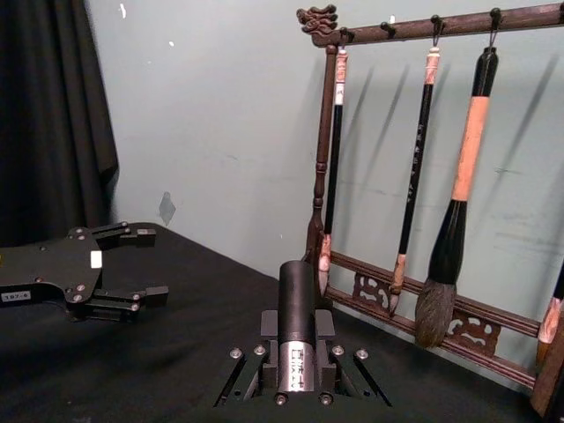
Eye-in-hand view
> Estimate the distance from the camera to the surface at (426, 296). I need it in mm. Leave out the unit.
302
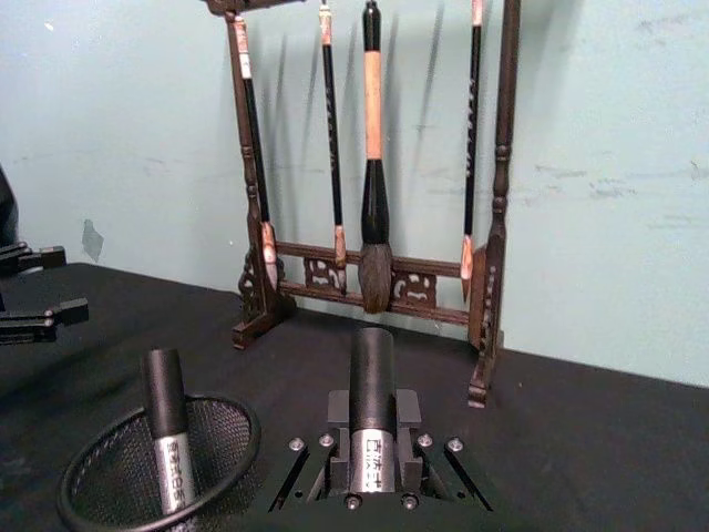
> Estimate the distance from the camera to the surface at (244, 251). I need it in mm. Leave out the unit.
575
